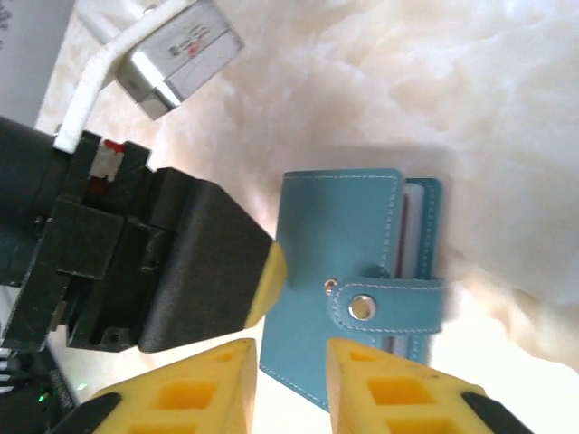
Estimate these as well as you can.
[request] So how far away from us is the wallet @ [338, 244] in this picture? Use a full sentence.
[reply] In camera coordinates, the wallet @ [338, 244] has a depth of 6.1 inches.
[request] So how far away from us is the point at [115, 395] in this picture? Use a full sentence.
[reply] In camera coordinates, the point at [115, 395] has a depth of 2.5 inches.
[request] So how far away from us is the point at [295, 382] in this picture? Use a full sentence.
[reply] In camera coordinates, the point at [295, 382] has a depth of 6.6 inches.
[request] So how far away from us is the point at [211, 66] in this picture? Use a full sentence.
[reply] In camera coordinates, the point at [211, 66] has a depth of 5.3 inches.
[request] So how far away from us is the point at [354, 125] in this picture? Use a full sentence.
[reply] In camera coordinates, the point at [354, 125] has a depth of 7.2 inches.
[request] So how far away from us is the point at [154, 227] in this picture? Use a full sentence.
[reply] In camera coordinates, the point at [154, 227] has a depth of 4.6 inches.
